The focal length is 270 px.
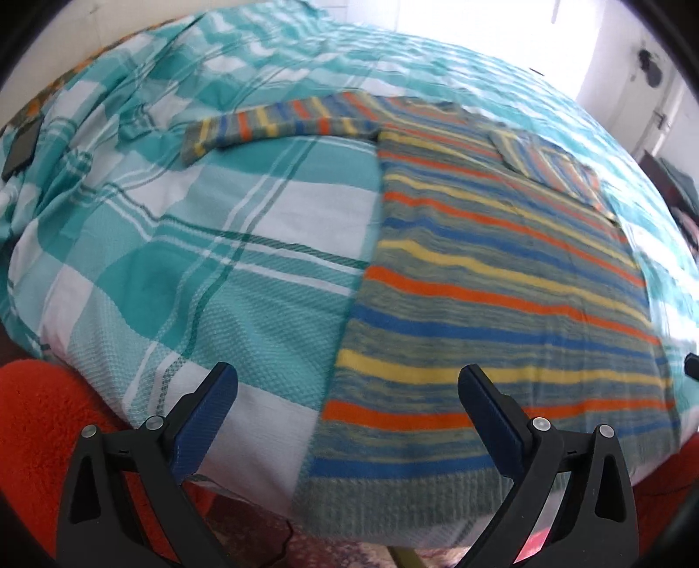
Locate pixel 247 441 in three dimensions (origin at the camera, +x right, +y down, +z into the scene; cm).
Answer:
(-4.3, 6.5, 9.7)

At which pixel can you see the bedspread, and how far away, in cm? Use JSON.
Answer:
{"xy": [245, 244], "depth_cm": 16.7}

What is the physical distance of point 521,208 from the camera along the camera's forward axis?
0.693 ft

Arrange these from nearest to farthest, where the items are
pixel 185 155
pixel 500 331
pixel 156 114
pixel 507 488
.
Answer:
1. pixel 507 488
2. pixel 500 331
3. pixel 185 155
4. pixel 156 114

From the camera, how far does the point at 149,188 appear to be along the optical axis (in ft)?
0.67

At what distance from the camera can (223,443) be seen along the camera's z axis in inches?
3.78

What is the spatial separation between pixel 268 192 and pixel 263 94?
0.27m

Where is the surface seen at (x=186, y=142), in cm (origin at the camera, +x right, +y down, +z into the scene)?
(-18.8, -17.2, 24.1)

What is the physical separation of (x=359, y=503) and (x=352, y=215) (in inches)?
6.99

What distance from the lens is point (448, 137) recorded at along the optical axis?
27.5 centimetres

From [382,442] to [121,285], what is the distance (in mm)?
176

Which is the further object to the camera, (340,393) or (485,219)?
(485,219)

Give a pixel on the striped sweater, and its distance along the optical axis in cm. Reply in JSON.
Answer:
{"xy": [502, 279], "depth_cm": 16.6}

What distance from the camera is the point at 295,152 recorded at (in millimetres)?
235

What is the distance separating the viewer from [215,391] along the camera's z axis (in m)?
0.09

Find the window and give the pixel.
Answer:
[563, 39]

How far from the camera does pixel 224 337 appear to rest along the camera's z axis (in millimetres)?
122

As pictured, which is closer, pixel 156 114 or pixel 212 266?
pixel 212 266

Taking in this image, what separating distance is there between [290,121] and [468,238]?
0.23 meters

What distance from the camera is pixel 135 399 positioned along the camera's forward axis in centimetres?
9.4
